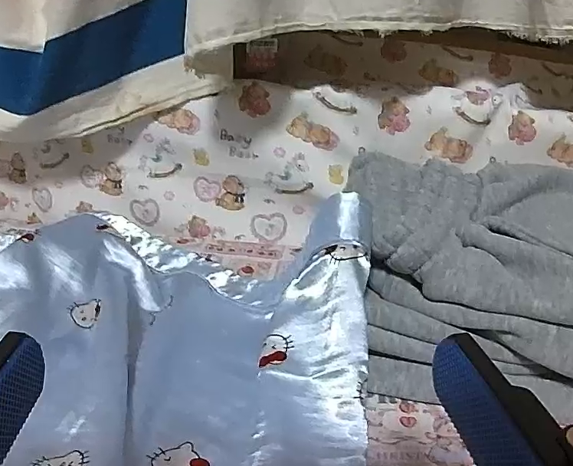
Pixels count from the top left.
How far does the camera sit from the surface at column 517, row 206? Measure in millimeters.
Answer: The camera is 317 mm from the surface at column 517, row 206.
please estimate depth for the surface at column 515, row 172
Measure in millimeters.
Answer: Roughly 357 mm from the viewpoint.
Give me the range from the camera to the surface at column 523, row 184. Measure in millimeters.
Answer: Depth: 338 mm.
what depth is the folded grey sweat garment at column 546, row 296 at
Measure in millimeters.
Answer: Estimated at 230 mm.
